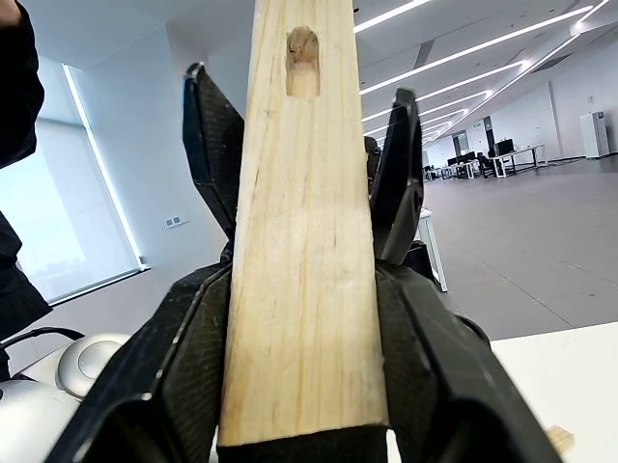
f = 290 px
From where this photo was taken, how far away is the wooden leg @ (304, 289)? 7.8 centimeters
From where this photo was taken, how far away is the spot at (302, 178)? 9.0 centimeters
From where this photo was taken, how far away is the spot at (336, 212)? 8.7 centimeters
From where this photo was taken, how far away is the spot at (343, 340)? 7.5 centimeters
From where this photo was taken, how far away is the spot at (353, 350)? 7.4 centimeters
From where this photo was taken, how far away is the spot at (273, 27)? 10.9 centimeters
